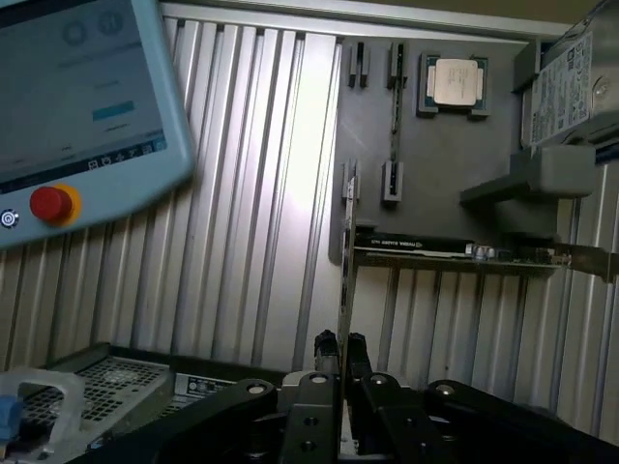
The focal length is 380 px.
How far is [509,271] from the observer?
13.73 inches

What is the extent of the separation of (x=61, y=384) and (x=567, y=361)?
408 mm

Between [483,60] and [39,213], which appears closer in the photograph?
[39,213]

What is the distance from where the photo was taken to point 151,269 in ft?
1.195

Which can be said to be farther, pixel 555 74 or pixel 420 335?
pixel 420 335

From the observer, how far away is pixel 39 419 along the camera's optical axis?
235 millimetres

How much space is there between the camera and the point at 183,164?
1.076ft

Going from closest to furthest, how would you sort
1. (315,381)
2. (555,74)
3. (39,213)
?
(315,381) → (555,74) → (39,213)

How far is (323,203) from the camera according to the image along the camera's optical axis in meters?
0.362

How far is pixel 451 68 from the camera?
336 millimetres

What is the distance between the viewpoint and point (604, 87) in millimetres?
236

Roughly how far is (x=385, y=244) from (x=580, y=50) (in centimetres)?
19.0

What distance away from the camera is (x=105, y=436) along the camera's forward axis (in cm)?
23.6

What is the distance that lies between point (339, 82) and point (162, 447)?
13.41 inches

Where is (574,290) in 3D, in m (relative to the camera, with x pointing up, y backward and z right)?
(-0.050, -0.350, 0.248)

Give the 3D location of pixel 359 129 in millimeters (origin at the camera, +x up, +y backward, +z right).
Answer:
(99, -350, 46)

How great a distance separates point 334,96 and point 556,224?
23.8 centimetres

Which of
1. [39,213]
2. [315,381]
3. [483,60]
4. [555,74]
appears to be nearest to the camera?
[315,381]

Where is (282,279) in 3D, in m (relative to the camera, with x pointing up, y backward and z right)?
(-0.041, -0.361, -0.024)

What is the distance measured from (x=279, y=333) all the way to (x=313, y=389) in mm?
261

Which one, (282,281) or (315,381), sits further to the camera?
(282,281)

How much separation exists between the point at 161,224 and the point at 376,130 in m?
0.222

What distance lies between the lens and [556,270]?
1.150 feet
